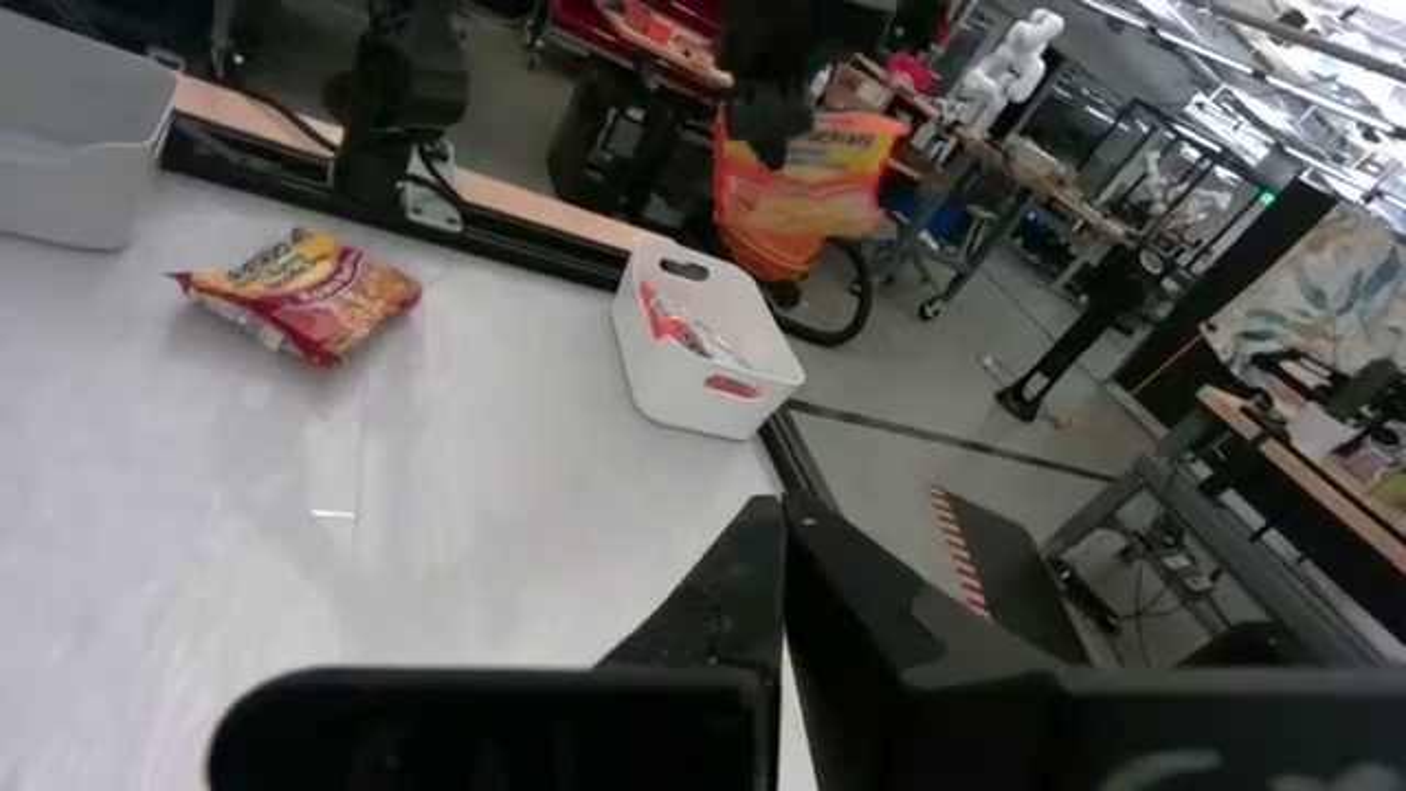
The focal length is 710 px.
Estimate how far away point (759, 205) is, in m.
0.56
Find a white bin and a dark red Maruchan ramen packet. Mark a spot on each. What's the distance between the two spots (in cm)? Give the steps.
White bin: pixel (710, 396), depth ≈ 59.8 cm
Dark red Maruchan ramen packet: pixel (310, 295), depth ≈ 47.2 cm
Gap in the image plane ≈ 27.6 cm
Depth gap = 59.8 − 47.2 = 12.6 cm
Distance = √(gap in the image plane² + depth gap²) = √(27.6² + 12.6²) = 30.3 cm
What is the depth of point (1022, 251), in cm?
503.5
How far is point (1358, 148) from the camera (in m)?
4.12
